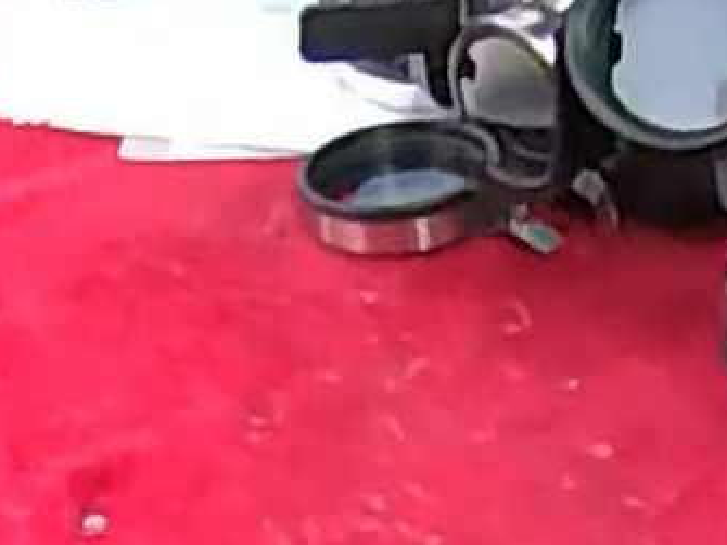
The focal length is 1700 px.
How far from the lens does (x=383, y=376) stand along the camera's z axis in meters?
0.511

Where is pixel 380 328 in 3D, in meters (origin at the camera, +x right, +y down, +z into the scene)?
(0.006, 0.018, 0.539)

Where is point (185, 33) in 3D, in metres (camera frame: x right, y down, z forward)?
(-0.081, -0.108, 0.769)

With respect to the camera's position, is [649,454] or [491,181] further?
[491,181]

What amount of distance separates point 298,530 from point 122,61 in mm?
354

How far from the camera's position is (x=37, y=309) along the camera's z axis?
55.6cm

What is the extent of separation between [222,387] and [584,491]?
0.375ft

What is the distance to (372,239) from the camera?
56.8cm

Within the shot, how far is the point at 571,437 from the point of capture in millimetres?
484

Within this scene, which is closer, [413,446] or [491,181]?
[413,446]

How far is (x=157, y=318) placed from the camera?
0.550 m

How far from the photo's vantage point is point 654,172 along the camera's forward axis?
0.564 metres

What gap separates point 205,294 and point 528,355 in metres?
0.113

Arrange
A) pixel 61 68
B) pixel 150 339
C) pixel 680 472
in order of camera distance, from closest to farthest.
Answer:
pixel 680 472 < pixel 150 339 < pixel 61 68

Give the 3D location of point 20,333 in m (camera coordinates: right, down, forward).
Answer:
(-0.109, 0.019, 0.544)

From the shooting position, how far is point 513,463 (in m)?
0.476

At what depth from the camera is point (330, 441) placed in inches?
19.12

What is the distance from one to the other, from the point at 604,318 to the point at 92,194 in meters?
0.202

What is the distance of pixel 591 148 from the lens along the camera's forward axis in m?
0.561

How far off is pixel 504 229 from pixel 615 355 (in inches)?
2.90

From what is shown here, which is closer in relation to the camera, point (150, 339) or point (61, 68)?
point (150, 339)

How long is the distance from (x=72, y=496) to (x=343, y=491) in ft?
0.242

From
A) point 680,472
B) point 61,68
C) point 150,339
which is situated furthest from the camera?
point 61,68
